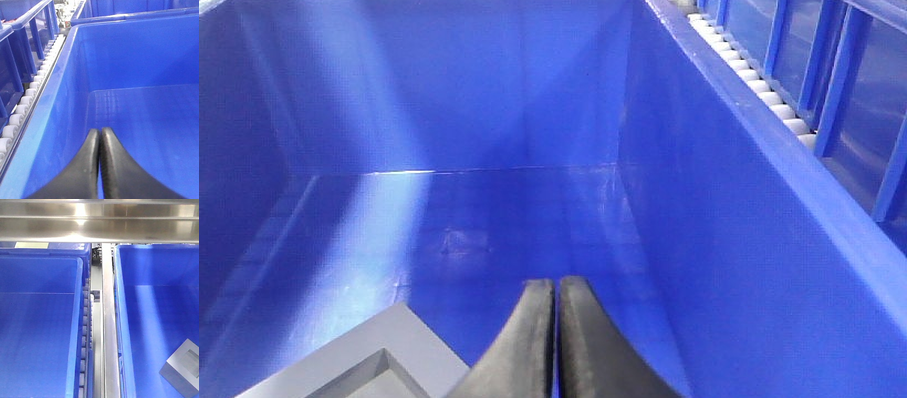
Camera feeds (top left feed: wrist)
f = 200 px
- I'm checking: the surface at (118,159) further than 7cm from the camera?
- Yep
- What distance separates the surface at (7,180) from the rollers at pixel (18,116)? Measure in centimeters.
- About 34.7cm, straight-line.
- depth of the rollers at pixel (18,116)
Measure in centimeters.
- Somewhere near 44.8cm.
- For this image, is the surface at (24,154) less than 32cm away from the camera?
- Yep
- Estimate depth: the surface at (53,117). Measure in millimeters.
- I'd say 185mm.
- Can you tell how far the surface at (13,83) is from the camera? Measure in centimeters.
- 48.8cm from the camera.
